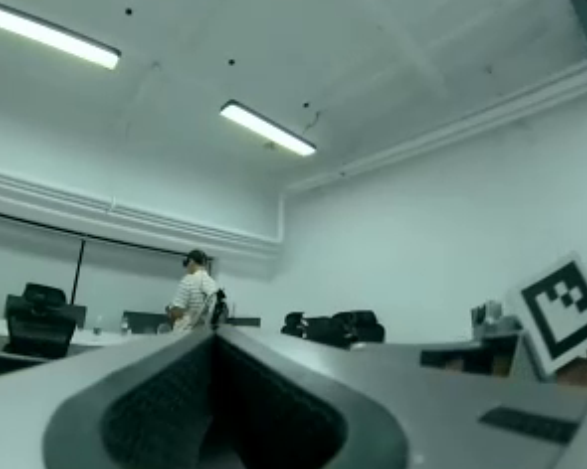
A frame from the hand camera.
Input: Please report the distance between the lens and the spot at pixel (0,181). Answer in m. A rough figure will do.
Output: 1.89m
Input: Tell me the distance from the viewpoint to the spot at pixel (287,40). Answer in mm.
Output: 2426mm
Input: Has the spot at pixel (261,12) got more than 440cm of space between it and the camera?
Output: No
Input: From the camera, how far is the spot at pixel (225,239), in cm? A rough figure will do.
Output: 380cm
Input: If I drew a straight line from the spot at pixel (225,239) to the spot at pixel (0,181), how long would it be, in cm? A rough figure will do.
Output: 266cm
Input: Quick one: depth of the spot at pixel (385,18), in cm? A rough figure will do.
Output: 212cm
